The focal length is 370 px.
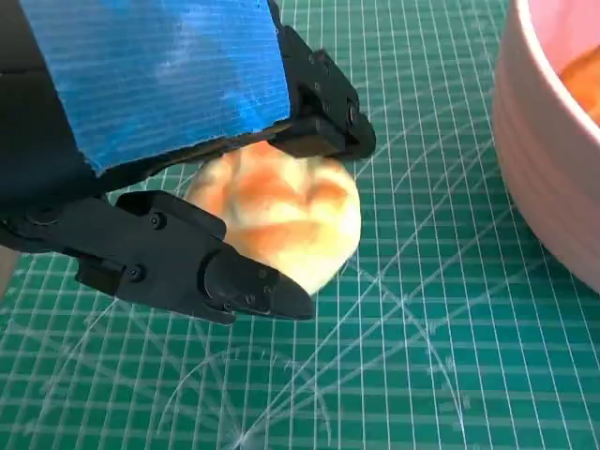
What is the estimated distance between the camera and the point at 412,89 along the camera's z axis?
0.225 meters

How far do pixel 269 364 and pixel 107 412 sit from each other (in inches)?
2.77

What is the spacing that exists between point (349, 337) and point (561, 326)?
91 millimetres

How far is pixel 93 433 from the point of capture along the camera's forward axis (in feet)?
0.489

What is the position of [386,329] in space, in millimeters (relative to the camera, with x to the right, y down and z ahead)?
(39, 45, 161)

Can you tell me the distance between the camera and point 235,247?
0.462 feet

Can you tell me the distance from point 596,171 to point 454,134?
125 mm

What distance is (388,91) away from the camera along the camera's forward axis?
0.741 ft

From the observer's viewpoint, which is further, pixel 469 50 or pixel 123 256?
pixel 469 50

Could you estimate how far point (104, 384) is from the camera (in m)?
0.158

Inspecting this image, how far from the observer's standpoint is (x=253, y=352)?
0.160 meters

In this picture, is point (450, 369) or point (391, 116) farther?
point (391, 116)

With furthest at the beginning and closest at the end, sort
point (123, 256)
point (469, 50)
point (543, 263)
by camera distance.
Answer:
point (469, 50)
point (543, 263)
point (123, 256)

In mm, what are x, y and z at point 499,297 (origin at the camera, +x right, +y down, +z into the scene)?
(90, 32, 164)

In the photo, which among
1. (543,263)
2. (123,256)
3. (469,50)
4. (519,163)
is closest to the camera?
(123,256)

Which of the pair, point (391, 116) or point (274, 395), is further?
point (391, 116)

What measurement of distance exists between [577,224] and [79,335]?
20.1 cm

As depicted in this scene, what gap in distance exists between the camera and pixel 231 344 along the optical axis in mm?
162

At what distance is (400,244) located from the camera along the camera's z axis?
0.588 ft

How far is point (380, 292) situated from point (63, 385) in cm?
14.6

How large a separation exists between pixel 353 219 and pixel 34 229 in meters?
0.110

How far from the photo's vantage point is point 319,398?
0.493 feet

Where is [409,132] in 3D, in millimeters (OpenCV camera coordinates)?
(63, -54, 210)
